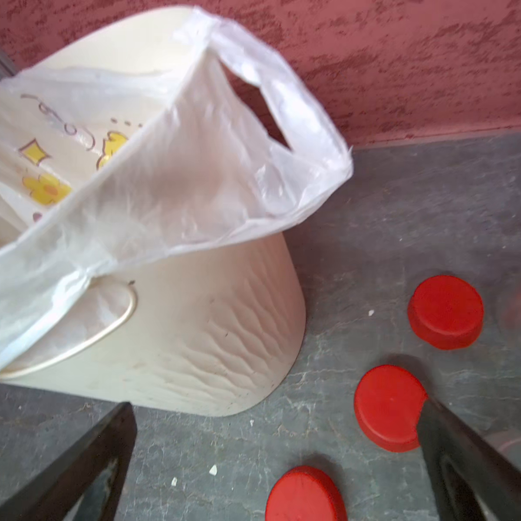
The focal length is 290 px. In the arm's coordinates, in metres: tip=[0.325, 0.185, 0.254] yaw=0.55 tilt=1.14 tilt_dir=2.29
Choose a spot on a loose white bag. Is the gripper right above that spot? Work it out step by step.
Loose white bag: at (177, 180)
Where the gripper would land: (363, 469)
Error right in the image ≈ -0.030 m
Error up in the image ≈ 0.081 m
Image right, in the arm's axes = (cos(yaw), sin(yaw)) = (cos(0.55), sin(0.55)) = (0.853, 0.523)
Image up, in the arm's axes = (-sin(yaw), cos(yaw)) = (-0.523, 0.853)
Move = error right × image right + error up × image up = -0.030 × (0.853, 0.523) + 0.081 × (-0.523, 0.853) = (-0.068, 0.053) m
Goal = tip + move = (0.325, 0.185) + (-0.068, 0.053) = (0.257, 0.238) m
Length of the move = √((-0.068)² + 0.053²) = 0.086 m
Lined up (within 0.02 m)? 0.086 ≥ 0.02, so no
